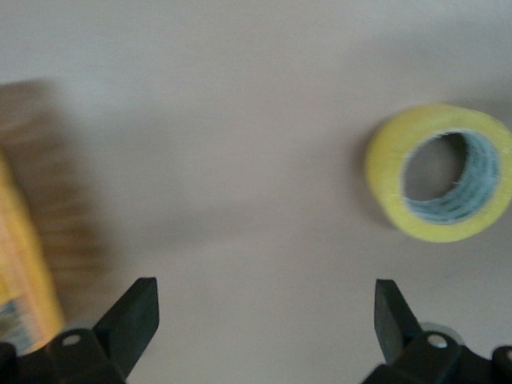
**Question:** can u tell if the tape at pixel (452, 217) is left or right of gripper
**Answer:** Right

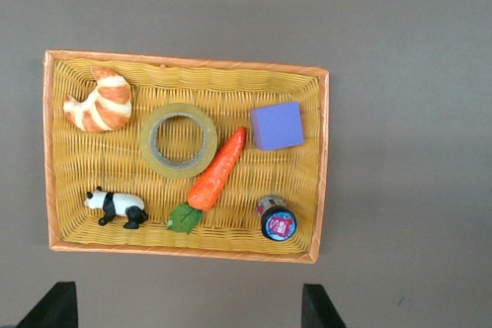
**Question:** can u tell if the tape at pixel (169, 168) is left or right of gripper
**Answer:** Left

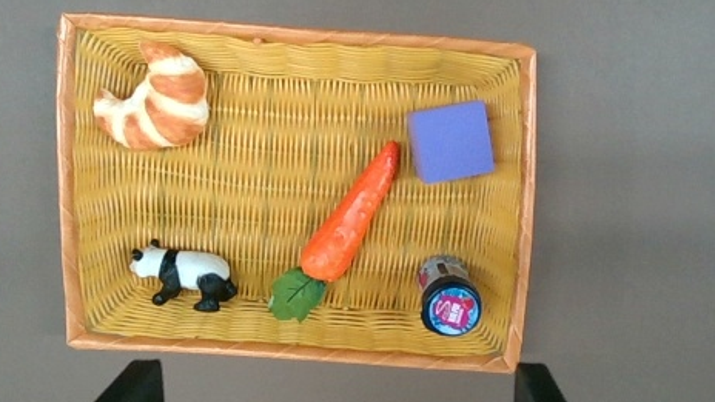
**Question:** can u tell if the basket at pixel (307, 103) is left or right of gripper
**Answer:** Left

